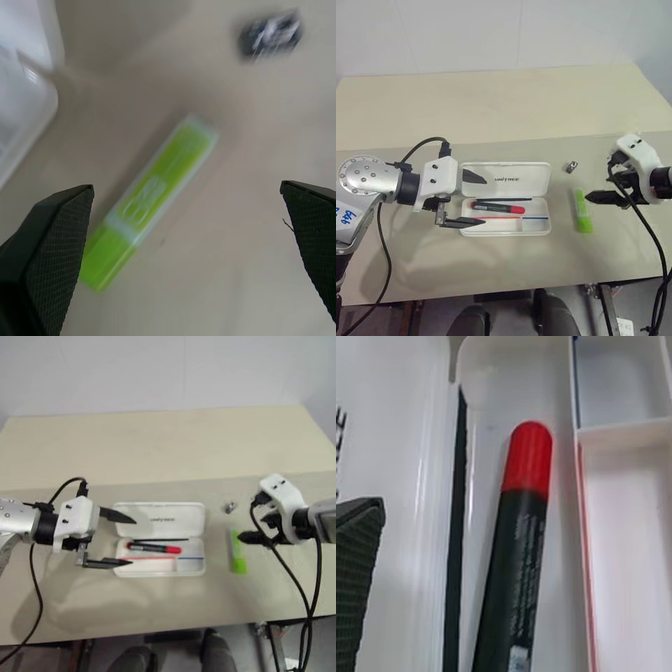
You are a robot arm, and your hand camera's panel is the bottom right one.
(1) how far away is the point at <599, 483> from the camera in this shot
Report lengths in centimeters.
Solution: Maybe 21.5 cm.
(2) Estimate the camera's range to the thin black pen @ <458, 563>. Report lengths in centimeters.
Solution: It's roughly 21.5 cm from the lens.
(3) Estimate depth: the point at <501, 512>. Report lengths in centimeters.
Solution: About 20.9 cm from the camera.
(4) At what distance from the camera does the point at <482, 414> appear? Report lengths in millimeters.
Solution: Maybe 244 mm.
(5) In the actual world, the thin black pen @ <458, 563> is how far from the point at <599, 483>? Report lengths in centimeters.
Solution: About 5.8 cm apart.
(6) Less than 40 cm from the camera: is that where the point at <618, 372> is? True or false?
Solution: True.
